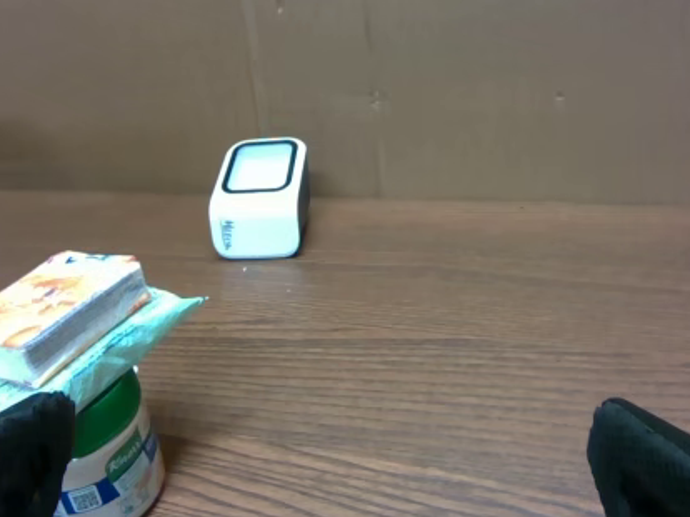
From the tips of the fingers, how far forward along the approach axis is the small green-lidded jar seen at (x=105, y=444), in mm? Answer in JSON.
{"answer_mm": 120}
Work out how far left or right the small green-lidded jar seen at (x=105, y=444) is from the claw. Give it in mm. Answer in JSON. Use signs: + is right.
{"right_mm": -111}
